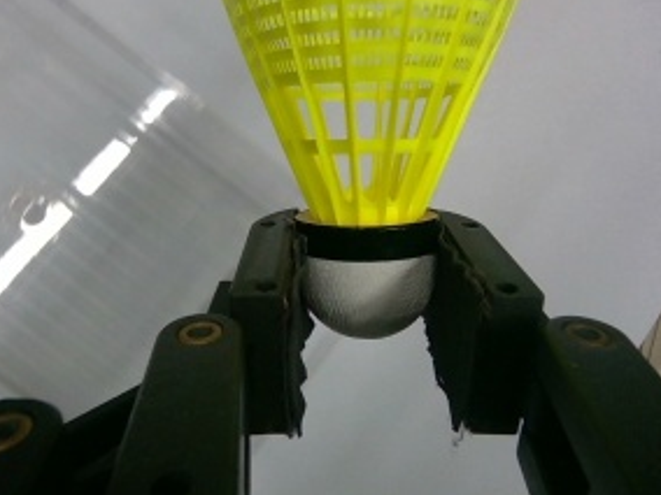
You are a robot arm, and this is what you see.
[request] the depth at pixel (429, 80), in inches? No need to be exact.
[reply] roughly 3 inches
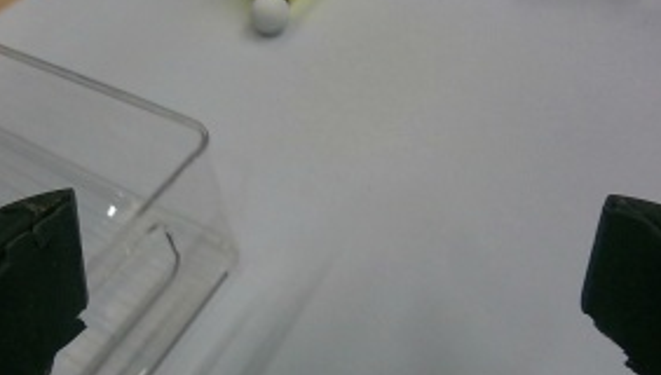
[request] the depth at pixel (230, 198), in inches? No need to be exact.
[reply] roughly 10 inches
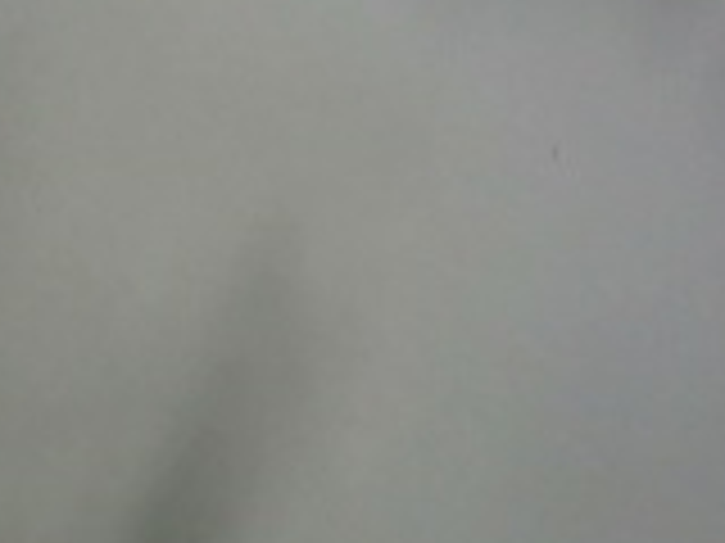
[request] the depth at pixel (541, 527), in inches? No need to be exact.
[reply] roughly 8 inches
